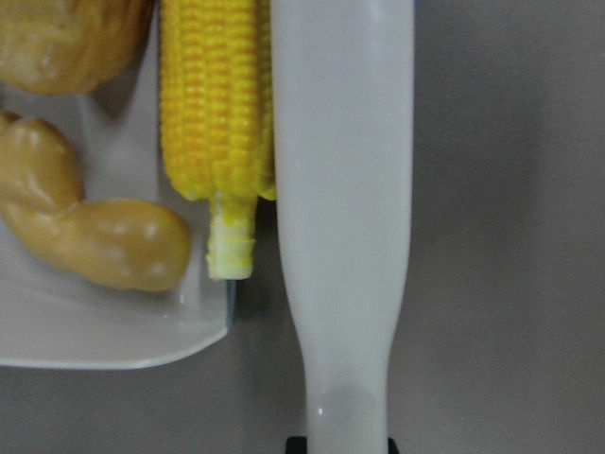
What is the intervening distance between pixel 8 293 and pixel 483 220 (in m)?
0.21

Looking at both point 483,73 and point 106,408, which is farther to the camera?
point 106,408

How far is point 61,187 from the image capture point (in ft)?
0.59

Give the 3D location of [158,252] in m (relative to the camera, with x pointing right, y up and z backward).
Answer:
(-0.058, -0.011, -0.174)

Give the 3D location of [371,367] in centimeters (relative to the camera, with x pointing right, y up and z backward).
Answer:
(1.9, -4.0, -12.4)

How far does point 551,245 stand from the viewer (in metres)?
0.18

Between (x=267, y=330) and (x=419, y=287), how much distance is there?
0.07m

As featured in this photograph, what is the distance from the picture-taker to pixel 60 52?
0.16m

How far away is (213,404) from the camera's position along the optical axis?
20.1 cm

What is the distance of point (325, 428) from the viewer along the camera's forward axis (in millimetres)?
127

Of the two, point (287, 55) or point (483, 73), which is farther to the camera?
point (483, 73)

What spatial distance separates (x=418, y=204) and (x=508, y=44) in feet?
0.23

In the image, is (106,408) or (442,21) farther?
(106,408)

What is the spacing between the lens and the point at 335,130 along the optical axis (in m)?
0.11

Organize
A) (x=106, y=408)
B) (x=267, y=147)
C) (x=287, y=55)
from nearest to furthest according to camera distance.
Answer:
(x=287, y=55) → (x=267, y=147) → (x=106, y=408)

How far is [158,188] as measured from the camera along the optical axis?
7.56 inches

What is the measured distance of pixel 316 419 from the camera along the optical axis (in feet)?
0.42

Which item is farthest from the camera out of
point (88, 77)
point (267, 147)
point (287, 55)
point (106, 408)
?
point (106, 408)

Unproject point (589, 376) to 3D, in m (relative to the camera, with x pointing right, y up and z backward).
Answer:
(0.122, -0.064, -0.185)

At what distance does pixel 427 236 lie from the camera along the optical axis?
0.18 m

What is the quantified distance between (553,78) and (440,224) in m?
0.07

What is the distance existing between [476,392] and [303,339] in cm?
10.6

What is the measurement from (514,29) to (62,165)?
189 millimetres
